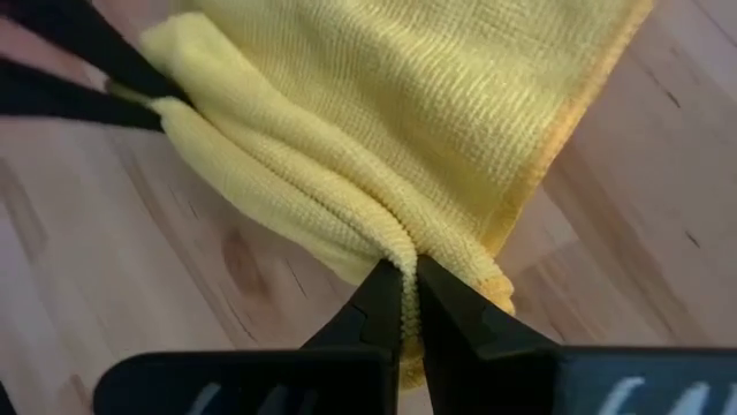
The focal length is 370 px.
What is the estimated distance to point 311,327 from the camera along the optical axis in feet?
0.456

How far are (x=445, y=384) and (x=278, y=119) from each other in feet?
0.290

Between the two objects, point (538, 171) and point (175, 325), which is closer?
point (538, 171)

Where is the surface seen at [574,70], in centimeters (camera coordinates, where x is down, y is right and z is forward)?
(-3.6, 5.3, 9.6)

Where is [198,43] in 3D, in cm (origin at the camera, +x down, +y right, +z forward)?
(-5.7, -6.0, 12.8)

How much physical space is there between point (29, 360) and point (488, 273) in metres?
0.284

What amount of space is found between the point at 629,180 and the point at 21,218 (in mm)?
290

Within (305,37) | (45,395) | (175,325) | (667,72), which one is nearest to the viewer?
(667,72)

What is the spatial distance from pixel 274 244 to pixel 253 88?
0.185 ft

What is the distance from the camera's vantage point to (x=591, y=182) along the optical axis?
0.096 metres

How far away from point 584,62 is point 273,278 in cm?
12.2

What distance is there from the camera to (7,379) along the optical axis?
242 mm

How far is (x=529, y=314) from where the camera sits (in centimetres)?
10.7

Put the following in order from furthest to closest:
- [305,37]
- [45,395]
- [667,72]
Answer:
[45,395] → [305,37] → [667,72]

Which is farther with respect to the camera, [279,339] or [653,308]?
[279,339]

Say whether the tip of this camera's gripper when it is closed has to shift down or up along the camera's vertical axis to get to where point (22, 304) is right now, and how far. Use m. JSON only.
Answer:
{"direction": "down", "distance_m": 0.039}

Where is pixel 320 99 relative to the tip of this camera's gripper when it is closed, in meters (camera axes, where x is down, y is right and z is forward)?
(-0.054, -0.027, 0.011)

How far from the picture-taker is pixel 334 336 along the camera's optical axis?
6.2 cm

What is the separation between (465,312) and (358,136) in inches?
2.59

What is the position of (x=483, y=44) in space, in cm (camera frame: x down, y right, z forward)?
(-4.6, 3.1, 10.4)

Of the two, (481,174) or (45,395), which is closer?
(481,174)

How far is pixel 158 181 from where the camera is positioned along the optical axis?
0.161 meters

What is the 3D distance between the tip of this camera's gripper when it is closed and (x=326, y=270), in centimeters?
3.6

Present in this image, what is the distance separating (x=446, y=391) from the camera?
7.3 centimetres

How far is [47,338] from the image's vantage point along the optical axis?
21.6 centimetres

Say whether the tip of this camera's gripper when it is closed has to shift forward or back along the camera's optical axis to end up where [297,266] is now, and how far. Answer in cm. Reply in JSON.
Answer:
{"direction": "forward", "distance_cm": 2.9}

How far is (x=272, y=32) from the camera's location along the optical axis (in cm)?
12.2
